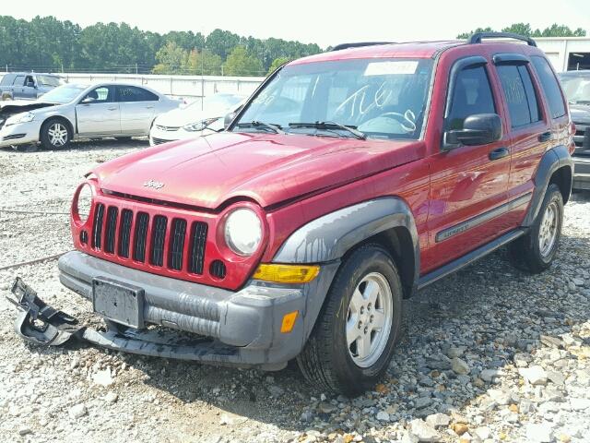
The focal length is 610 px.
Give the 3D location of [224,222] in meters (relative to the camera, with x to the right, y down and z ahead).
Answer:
(-0.35, 0.01, 2.98)

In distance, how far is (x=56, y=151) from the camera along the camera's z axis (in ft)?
43.7

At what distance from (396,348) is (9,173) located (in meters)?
8.77

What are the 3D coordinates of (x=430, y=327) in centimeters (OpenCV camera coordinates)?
(98, 76, 437)

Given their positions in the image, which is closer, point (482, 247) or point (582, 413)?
point (582, 413)

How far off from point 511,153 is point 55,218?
5.31m

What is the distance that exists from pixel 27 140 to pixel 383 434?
1219 cm

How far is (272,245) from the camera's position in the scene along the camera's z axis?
9.44 feet

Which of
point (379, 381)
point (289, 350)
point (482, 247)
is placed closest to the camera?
point (289, 350)

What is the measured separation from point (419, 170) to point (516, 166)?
1485 mm

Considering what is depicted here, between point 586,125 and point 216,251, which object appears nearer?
point 216,251

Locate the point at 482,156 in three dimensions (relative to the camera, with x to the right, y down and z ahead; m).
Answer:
(1.32, -0.46, 4.25)

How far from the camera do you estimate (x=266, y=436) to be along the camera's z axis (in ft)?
10.00

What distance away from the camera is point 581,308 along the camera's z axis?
4816 millimetres

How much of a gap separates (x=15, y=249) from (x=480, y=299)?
447cm

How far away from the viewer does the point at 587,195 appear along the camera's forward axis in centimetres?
931

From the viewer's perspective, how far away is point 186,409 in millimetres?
3293

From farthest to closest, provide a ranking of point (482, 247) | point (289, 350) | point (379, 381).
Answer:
point (482, 247) > point (379, 381) > point (289, 350)

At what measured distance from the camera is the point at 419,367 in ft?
12.4

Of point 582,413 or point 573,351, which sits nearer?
point 582,413

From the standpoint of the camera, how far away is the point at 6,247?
6113 millimetres

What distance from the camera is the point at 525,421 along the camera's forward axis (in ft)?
10.6

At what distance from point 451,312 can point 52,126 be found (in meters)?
11.3
